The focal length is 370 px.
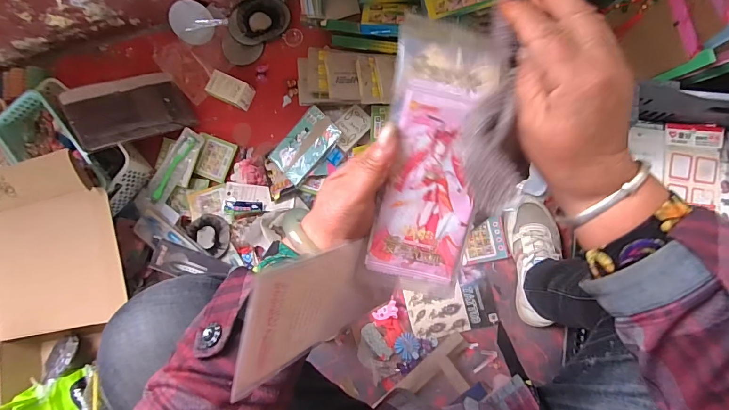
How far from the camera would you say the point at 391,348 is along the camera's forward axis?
748 millimetres

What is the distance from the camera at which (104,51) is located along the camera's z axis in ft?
2.92

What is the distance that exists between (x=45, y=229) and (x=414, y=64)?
949 mm

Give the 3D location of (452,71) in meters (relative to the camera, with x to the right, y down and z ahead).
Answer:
(0.058, -0.088, 0.248)

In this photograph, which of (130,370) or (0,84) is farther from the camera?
(0,84)

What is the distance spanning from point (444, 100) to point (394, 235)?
0.334 ft

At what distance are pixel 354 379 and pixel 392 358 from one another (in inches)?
3.49

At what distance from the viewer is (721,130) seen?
2.159 ft

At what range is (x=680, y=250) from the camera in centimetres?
22.2

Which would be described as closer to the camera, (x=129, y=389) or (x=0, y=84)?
(x=129, y=389)

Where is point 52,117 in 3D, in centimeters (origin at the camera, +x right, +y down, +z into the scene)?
(-63.6, -17.8, 76.2)

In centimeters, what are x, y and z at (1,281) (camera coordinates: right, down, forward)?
(-77.6, 16.2, 79.9)

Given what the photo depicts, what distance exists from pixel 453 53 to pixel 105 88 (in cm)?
80.8

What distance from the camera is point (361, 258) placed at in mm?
289

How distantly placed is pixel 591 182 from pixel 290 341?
222 millimetres

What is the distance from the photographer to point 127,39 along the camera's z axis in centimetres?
89.9

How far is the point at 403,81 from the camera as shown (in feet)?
0.81

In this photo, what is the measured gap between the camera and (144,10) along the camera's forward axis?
2.619ft

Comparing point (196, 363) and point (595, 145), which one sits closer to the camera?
point (595, 145)

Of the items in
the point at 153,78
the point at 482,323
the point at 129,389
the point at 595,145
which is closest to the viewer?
the point at 595,145

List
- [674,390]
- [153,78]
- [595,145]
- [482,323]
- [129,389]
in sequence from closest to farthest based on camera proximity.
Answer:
[595,145]
[674,390]
[129,389]
[482,323]
[153,78]

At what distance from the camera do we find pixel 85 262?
84.2cm

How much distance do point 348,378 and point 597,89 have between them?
713mm
